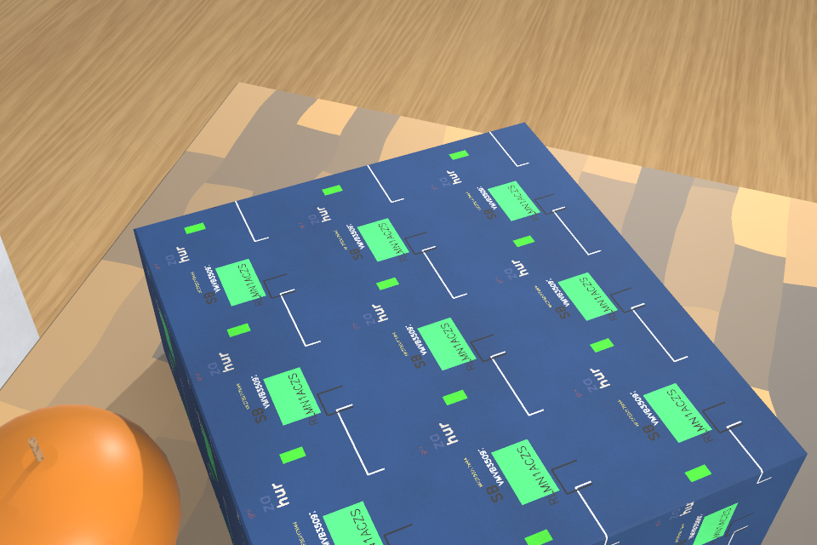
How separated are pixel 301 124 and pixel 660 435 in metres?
0.31

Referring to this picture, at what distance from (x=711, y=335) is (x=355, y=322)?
0.19 m

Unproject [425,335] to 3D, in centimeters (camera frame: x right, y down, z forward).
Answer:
(0.6, 2.3, 36.4)

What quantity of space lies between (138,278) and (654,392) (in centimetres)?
26.2

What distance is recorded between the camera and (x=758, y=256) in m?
0.50

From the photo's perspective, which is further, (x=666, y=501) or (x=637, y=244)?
(x=637, y=244)

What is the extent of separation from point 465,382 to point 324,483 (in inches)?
2.43

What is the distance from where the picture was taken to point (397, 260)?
1.281 ft

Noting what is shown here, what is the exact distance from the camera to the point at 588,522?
0.31 meters

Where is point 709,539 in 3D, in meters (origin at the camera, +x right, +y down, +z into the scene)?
(0.104, 0.092, 0.347)

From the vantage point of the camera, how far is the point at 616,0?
81.67 inches

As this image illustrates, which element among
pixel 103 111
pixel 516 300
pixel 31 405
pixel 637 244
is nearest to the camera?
pixel 516 300

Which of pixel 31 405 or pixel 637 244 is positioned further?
pixel 637 244

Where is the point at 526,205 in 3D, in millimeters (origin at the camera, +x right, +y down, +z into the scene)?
(48, -27, 414)

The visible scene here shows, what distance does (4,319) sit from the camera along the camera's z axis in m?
0.85

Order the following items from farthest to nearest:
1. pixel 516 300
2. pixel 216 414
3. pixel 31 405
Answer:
1. pixel 31 405
2. pixel 516 300
3. pixel 216 414

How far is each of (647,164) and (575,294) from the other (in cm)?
138.2

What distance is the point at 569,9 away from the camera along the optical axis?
6.716 feet

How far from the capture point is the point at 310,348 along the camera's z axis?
35.9 centimetres

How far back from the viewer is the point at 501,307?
14.71 inches

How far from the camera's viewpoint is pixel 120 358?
17.87 inches

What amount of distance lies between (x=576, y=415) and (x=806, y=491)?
0.13 meters

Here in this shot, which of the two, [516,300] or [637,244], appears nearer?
[516,300]
